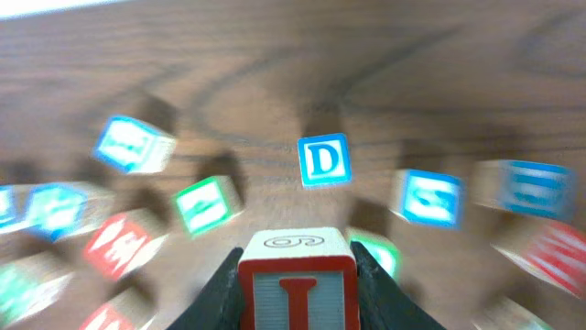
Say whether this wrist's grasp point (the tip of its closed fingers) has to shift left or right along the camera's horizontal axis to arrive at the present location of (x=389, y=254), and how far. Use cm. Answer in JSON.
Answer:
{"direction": "right", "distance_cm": 6.5}

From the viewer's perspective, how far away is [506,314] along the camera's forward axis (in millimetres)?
188

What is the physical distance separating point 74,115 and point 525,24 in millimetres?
356

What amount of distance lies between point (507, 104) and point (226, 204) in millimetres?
212

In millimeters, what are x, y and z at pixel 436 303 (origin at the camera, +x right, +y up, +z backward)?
(103, -99, -209)

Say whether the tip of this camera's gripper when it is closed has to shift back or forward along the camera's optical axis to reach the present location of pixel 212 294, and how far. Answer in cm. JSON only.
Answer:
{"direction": "back", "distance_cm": 2.7}

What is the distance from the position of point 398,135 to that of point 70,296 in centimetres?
28.4

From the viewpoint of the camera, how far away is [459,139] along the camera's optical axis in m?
0.214

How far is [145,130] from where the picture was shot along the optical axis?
8.11 inches

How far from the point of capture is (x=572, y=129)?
20.8 cm

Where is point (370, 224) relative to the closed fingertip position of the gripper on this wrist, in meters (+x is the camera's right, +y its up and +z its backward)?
(0.058, -0.009, -0.121)

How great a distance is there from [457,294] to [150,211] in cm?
23.5

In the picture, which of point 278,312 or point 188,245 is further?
point 188,245

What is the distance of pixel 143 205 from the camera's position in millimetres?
233

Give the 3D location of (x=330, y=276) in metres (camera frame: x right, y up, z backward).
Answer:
(0.010, -0.029, -0.076)

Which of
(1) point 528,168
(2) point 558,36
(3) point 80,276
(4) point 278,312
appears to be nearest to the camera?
(4) point 278,312

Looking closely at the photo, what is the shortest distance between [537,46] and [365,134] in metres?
0.138

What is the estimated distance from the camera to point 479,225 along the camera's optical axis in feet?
0.686

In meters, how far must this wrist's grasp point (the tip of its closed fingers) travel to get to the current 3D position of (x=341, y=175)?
0.103

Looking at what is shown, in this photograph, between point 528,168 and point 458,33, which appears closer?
point 528,168

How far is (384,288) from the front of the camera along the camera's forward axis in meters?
0.066

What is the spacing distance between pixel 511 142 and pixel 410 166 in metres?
0.073

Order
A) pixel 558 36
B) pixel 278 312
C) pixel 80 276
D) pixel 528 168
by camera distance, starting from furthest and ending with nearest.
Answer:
1. pixel 80 276
2. pixel 558 36
3. pixel 528 168
4. pixel 278 312

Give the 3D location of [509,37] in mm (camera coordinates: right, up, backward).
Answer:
(160, 92, -215)

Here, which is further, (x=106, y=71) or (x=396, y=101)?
(x=106, y=71)

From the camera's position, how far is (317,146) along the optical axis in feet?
0.626

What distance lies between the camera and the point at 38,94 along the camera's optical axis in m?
0.247
